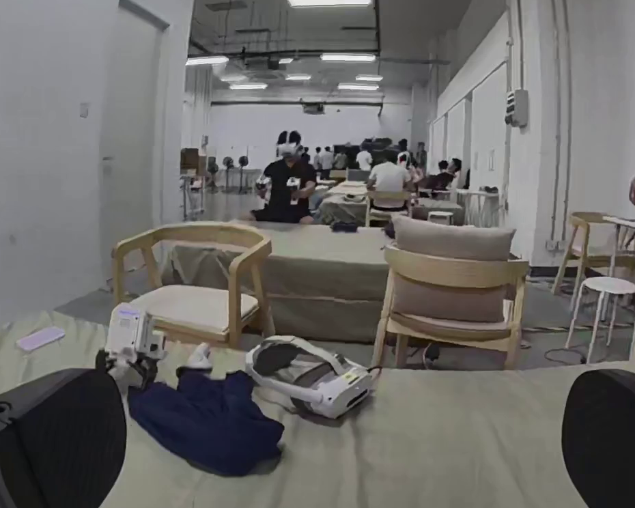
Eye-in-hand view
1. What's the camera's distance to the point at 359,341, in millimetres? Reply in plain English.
In camera coordinates, the point at 359,341 has a depth of 2115mm.
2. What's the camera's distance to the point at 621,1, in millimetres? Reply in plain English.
In camera coordinates, the point at 621,1 has a depth of 2138mm.
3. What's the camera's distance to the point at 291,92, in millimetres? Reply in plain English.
In camera coordinates, the point at 291,92 has a depth of 7554mm.
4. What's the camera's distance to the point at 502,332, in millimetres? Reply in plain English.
In camera coordinates, the point at 502,332 has a depth of 1305mm.
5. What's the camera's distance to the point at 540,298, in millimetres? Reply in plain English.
In camera coordinates, the point at 540,298 has a depth of 2785mm.
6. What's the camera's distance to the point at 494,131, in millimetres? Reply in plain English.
In camera coordinates, the point at 494,131 has a depth of 4468mm.
